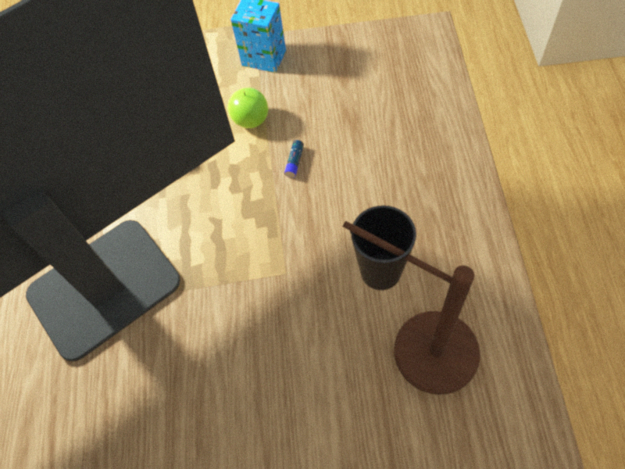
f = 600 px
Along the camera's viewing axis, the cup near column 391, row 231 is 73 cm out.
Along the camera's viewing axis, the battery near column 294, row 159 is 107 cm out.
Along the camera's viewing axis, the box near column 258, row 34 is 112 cm out.
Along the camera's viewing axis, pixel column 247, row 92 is 109 cm out.
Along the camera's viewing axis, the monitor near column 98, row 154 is 78 cm out.
